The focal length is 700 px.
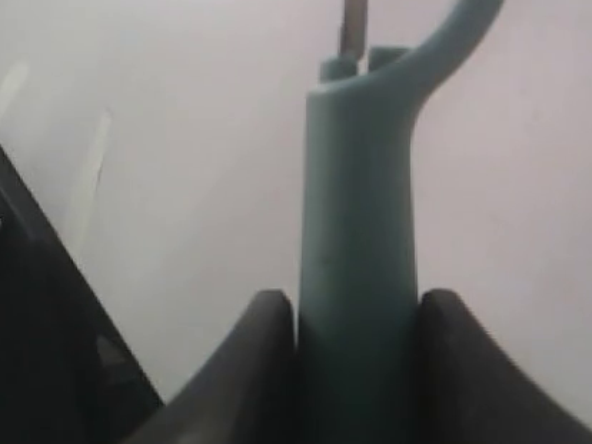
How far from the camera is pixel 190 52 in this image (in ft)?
1.20

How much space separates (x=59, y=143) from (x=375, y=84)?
0.35 metres

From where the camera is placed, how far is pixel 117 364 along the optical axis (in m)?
0.36

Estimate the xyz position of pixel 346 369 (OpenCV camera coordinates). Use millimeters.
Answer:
(7, 21, 104)

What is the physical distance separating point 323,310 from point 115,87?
324 mm

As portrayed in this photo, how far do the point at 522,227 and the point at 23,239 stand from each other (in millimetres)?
283

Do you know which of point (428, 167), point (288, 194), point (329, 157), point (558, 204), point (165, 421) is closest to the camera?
point (165, 421)

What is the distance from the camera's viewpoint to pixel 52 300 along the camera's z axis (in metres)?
0.39

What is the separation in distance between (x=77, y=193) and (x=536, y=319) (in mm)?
267

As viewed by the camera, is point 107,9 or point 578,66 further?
point 107,9

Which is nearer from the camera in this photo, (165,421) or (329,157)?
(165,421)

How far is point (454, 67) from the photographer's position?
0.12 metres

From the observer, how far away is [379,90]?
4.36 inches

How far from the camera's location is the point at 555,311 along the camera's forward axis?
9.30 inches

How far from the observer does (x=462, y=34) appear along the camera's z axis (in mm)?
113

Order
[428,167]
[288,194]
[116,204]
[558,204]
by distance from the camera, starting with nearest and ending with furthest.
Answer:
[558,204] < [428,167] < [288,194] < [116,204]

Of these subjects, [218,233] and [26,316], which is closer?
[218,233]

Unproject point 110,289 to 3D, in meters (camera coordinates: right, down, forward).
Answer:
(-0.094, 0.034, 0.374)

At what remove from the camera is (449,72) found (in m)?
0.12

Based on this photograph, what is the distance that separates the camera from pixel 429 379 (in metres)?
0.10

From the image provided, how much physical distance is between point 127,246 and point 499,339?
202 mm

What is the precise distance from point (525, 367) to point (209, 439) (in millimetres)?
184

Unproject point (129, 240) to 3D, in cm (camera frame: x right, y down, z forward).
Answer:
(-8.5, 0.9, 37.2)
